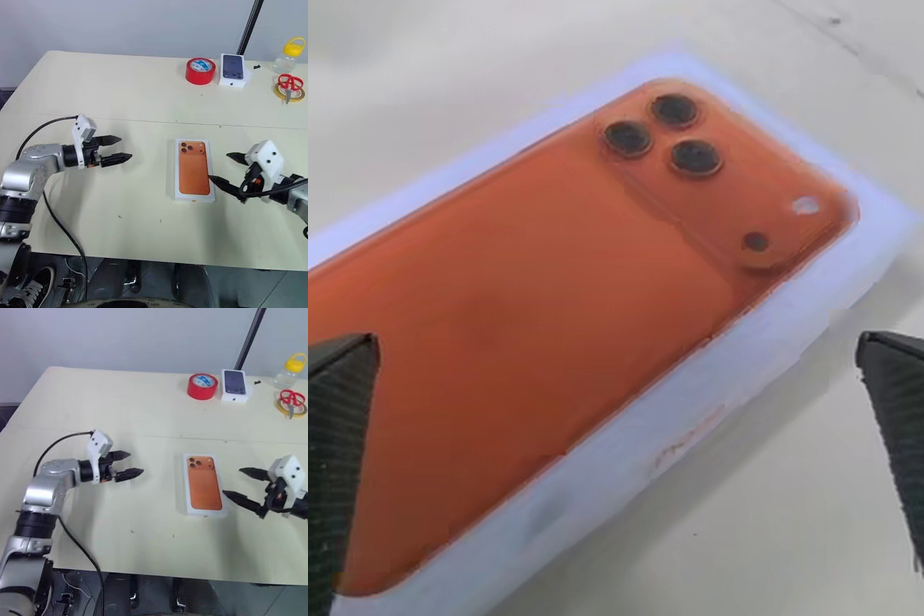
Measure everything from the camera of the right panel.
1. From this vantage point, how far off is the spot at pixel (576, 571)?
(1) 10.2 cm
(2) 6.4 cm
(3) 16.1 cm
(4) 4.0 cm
(3) 16.1 cm
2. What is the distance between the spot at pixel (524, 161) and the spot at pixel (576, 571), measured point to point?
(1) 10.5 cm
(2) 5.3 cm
(1) 10.5 cm
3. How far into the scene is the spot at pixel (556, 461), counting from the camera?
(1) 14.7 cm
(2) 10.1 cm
(1) 14.7 cm
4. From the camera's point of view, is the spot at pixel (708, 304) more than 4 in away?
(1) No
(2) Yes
(2) Yes
